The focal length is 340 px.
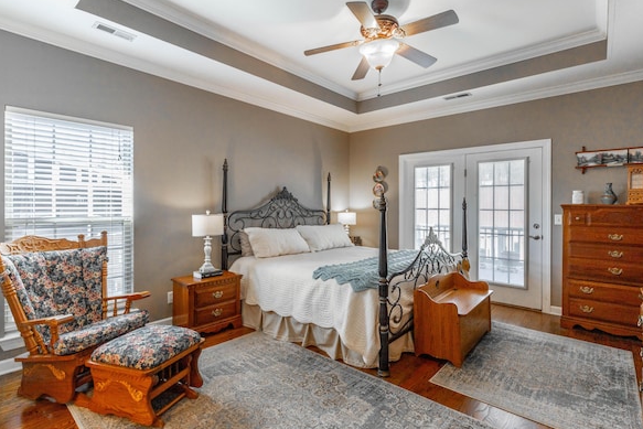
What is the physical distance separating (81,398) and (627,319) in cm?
455

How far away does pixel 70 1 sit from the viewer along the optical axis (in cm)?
244

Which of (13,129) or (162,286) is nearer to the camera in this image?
(13,129)

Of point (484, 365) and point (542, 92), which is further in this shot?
point (542, 92)

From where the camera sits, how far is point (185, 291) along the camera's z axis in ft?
10.7

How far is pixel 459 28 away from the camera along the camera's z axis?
125 inches

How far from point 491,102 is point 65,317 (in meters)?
4.88

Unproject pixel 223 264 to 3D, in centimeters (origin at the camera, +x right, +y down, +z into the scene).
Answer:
(-115, 58, 403)

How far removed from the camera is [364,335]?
2635 mm

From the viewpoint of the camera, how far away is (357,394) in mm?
2328

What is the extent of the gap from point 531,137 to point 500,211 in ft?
3.21

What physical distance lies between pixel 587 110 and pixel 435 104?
1.71 metres

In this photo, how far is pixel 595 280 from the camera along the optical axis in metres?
3.35

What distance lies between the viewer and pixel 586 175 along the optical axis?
377cm

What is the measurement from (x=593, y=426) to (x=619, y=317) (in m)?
1.81

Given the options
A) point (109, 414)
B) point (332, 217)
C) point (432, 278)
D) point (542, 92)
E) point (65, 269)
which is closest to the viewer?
point (109, 414)

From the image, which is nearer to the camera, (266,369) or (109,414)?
(109,414)

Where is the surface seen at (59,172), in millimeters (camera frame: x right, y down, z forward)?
(-2210, -353, 2935)

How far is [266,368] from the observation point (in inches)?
107

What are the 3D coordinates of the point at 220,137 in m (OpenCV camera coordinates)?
(-1.19, -0.91, 4.07)

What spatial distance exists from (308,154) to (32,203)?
10.9 ft

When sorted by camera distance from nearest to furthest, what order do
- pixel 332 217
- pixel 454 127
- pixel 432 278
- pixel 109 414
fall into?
pixel 109 414
pixel 432 278
pixel 454 127
pixel 332 217

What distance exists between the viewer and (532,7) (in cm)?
283
